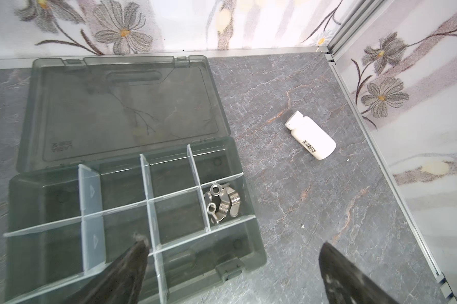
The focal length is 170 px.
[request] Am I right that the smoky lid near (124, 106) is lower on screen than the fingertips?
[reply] no
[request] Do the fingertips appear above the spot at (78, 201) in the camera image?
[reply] no
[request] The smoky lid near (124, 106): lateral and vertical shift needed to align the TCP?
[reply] left 0.194 m, up 0.016 m
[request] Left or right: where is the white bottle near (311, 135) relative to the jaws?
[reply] right
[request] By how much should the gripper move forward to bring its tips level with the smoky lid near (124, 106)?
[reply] roughly 0.252 m
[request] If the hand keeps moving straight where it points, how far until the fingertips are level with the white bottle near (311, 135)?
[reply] roughly 0.269 m
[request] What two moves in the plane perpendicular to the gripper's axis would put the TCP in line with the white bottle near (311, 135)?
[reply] right 0.165 m, down 0.044 m
